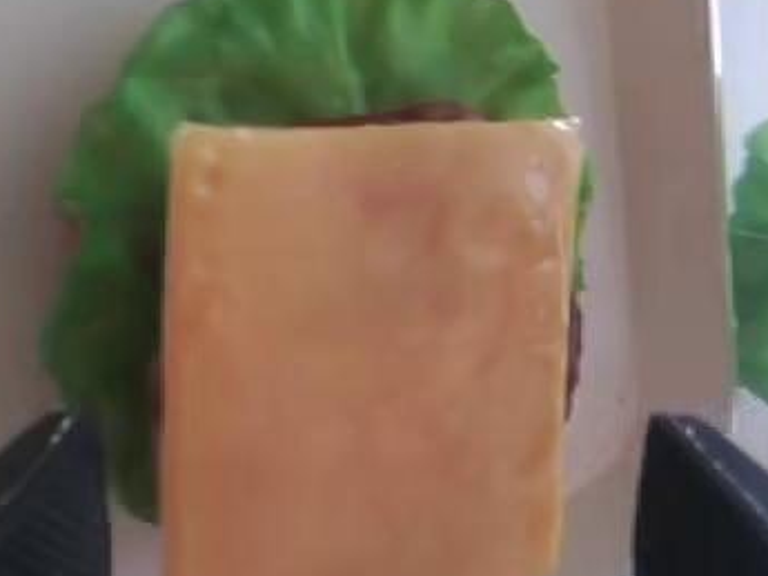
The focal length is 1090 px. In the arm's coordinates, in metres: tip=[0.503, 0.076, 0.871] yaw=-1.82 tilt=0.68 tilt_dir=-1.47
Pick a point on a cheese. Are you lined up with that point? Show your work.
Cheese: pixel (366, 392)
Spot straight below the gripper: (172, 356)
Error right in the image ≈ 0.033 m
Error up in the image ≈ -0.011 m
Image right, in the arm's axes = (cos(yaw), sin(yaw)) = (cos(-1.82), sin(-1.82)) = (-0.247, -0.969)
Image up, in the arm's axes = (-sin(yaw), cos(yaw)) = (0.969, -0.247)
Move = error right × image right + error up × image up = 0.033 × (-0.247, -0.969) + (-0.011) × (0.969, -0.247) = (-0.019, -0.029) m
Target = tip + move = (0.503, 0.076) + (-0.019, -0.029) = (0.484, 0.047) m
Distance to move = √((-0.019)² + (-0.029)²) = 0.035 m
Lined up (within 0.02 m)? 0.035 ≥ 0.02, so no
